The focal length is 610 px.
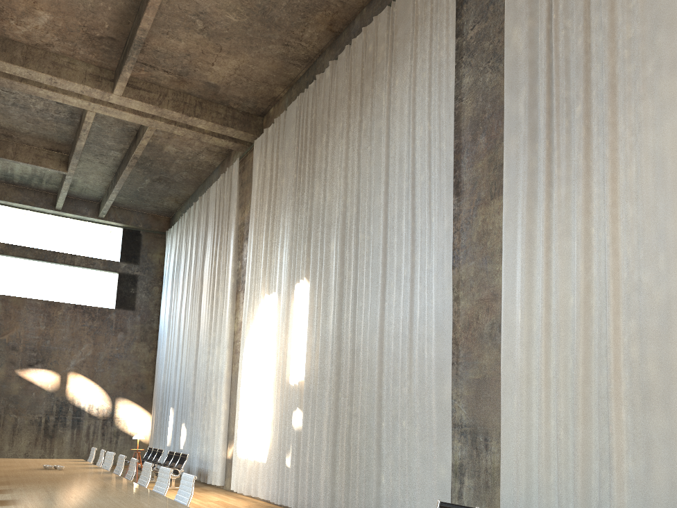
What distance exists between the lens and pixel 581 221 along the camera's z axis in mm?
6331

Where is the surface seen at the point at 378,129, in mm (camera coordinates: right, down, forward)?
(660, -2032, 10456)

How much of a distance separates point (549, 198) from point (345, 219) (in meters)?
4.67

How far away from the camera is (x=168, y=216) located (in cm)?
2375

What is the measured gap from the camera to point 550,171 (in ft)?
22.7

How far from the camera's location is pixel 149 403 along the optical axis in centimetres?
2206

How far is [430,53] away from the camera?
374 inches

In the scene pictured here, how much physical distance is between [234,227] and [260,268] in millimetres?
2540

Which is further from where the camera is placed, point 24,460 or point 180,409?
point 180,409

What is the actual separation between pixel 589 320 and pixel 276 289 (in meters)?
8.07

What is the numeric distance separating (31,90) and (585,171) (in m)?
12.6

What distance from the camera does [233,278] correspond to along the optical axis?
625 inches

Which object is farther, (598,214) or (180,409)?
(180,409)

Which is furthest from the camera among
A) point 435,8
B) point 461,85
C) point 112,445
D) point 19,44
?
point 112,445

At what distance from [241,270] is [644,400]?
11756 millimetres

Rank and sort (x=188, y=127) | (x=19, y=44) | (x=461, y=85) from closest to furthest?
(x=461, y=85)
(x=19, y=44)
(x=188, y=127)

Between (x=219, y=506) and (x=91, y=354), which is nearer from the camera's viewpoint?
(x=219, y=506)

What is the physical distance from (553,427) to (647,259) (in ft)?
6.24

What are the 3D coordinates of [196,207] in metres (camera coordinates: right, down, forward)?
(-4.57, -1.46, 20.03)

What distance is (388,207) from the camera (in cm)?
980

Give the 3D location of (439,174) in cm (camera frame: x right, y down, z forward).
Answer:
(141, -109, 873)

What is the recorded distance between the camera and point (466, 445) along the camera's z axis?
291 inches

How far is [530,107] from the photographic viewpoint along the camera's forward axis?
7.41m
